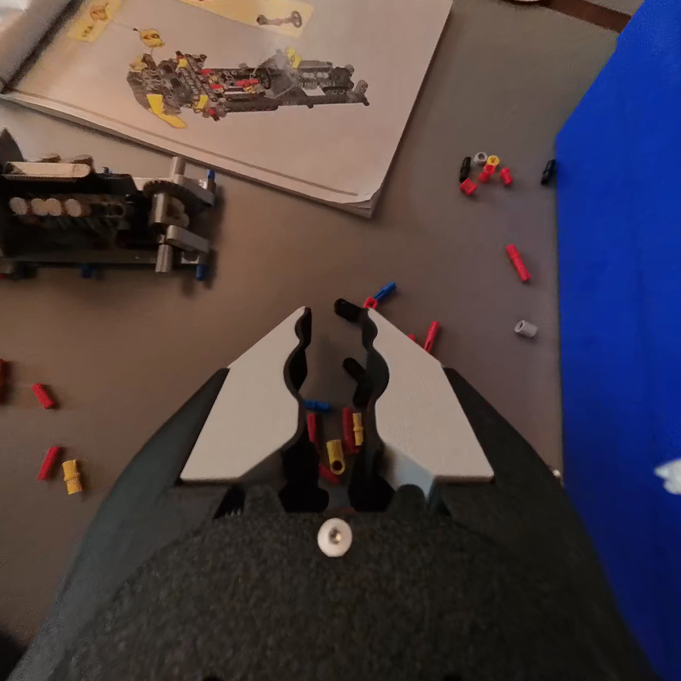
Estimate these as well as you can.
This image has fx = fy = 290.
Camera distance of the spot at pixel x=648, y=67?
Options: 21.3 cm | 12.3 cm | 36.9 cm
12.3 cm
the depth at the spot at pixel x=64, y=142?
Options: 11.6 cm | 30.8 cm | 50.1 cm | 18.9 cm
18.9 cm
The spot at pixel x=541, y=67 — depth?
Options: 20.6 cm | 40.8 cm
20.6 cm
Find the distance between the spot at pixel x=197, y=209 and the camera.
Options: 17.1 cm | 27.1 cm
17.1 cm
In terms of depth, which comes first from the camera: the spot at pixel x=443, y=299 or the spot at pixel x=655, y=621?
Options: the spot at pixel x=655, y=621 | the spot at pixel x=443, y=299
the spot at pixel x=655, y=621
